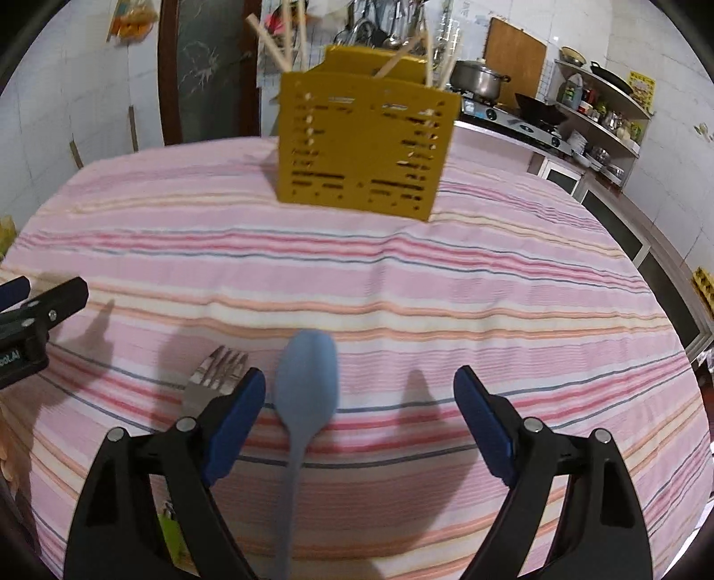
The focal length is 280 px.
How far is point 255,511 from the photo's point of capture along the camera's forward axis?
3.34 inches

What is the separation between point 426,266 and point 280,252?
0.362ft

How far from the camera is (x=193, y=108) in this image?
1.105 meters

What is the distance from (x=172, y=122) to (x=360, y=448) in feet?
6.097

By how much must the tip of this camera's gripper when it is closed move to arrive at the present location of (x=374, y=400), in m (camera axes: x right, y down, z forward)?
(0.007, 0.018, 0.002)

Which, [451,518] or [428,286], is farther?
[428,286]

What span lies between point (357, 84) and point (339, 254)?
14.0cm

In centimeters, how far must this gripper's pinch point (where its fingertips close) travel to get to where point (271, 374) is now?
4.7

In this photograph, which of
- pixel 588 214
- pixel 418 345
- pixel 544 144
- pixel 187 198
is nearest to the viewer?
pixel 418 345

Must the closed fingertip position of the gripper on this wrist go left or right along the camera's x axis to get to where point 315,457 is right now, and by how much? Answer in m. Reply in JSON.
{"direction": "left", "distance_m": 0.020}

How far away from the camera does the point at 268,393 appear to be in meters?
0.126

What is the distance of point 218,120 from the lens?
1200mm

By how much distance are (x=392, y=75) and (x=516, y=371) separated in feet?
0.950

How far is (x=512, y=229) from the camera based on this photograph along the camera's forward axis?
0.882ft

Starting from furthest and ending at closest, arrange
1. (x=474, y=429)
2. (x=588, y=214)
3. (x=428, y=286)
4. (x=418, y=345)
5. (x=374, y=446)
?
(x=588, y=214) → (x=428, y=286) → (x=418, y=345) → (x=374, y=446) → (x=474, y=429)

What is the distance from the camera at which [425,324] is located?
16.7 centimetres

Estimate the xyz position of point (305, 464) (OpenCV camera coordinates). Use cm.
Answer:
(-2.4, 7.7, 10.4)

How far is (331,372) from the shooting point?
0.429 ft

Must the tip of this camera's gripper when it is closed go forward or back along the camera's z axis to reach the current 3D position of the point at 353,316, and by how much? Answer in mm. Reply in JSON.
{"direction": "forward", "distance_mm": 36}

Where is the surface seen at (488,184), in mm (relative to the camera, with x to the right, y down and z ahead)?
(190, -158, 346)

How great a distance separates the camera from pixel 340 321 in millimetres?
162

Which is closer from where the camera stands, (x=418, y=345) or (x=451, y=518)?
(x=451, y=518)

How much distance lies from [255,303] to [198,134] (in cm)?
168.8

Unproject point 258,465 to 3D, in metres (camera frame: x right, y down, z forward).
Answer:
(-0.045, 0.078, 0.101)

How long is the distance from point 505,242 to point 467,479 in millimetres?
223

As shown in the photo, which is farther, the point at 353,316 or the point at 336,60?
the point at 336,60

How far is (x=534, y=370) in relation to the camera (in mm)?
151
